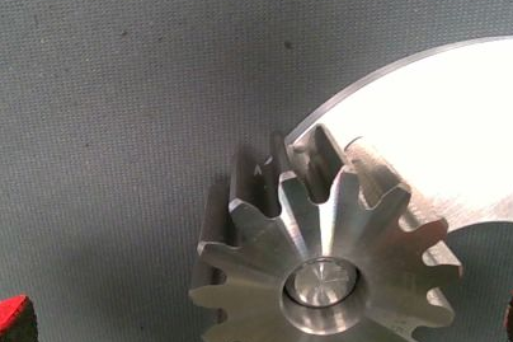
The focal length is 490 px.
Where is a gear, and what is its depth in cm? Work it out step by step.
Pixel: (329, 289)
Endpoints: (235, 232), (451, 320)
Size in the image = √((451 - 235)² + (320 - 232)²) = 233 px
Physical size ≈ 4.5 cm
Depth = focal length × physical size / size in the image = 490 × 4.5 / 233 = 9.5 cm
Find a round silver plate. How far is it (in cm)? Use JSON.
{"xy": [498, 127], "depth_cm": 10.9}
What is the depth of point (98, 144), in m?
0.121
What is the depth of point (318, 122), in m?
0.109
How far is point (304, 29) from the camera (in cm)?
11.0
